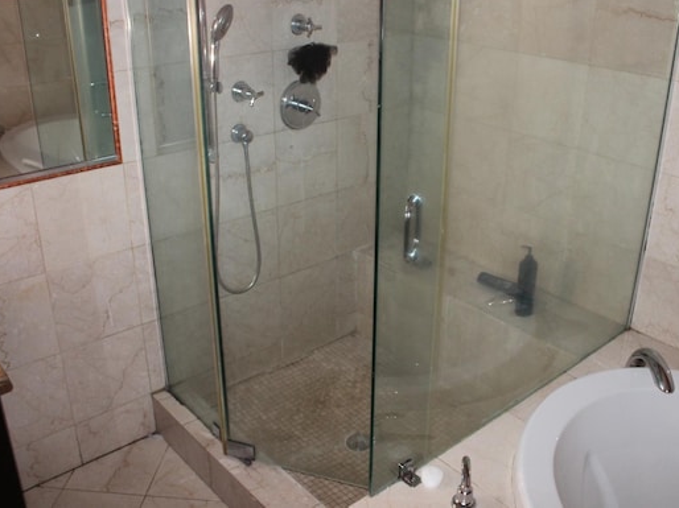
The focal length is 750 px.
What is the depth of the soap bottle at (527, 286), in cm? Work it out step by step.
Edge pixels: (529, 246), (522, 317)
True size ≈ 21.0 cm
Size in pixels = sqrt((529 - 522)^2 + (317 - 246)^2) = 71 px
Distance from the camera = focal length * true size / size in pixels = 750 * 21.0 / 71 = 221.8 cm
